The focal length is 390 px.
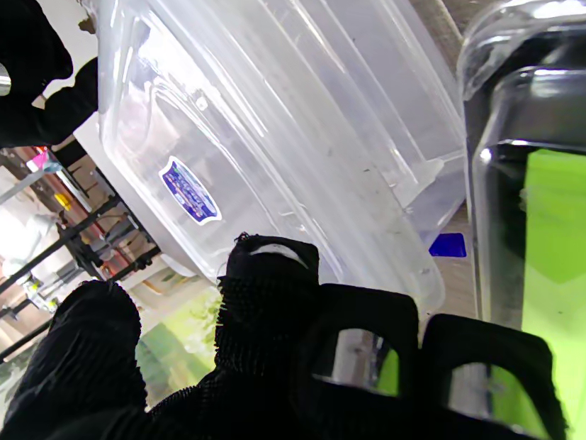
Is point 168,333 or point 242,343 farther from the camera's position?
point 168,333

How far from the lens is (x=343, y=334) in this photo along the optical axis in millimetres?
89

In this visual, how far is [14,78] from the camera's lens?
0.18m

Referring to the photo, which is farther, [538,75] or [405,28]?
[405,28]

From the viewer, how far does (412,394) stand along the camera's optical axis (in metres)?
0.09

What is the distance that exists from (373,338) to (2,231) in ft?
7.79

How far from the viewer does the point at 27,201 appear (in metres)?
1.92

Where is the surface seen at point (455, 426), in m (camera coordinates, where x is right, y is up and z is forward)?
(0.031, -0.040, 0.078)

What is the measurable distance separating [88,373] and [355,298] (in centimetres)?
6.9

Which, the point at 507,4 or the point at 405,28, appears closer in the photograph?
the point at 507,4

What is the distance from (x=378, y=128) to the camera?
168 mm

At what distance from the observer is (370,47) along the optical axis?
0.15 metres

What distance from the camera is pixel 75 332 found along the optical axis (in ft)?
0.34

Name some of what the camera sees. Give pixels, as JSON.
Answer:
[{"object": "box", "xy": [254, 120]}]

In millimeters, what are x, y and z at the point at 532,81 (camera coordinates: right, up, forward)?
(46, 27, 82)

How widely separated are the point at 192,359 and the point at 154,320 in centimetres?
18.7

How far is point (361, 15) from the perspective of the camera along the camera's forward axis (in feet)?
0.48

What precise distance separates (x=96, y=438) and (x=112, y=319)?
4.8 cm
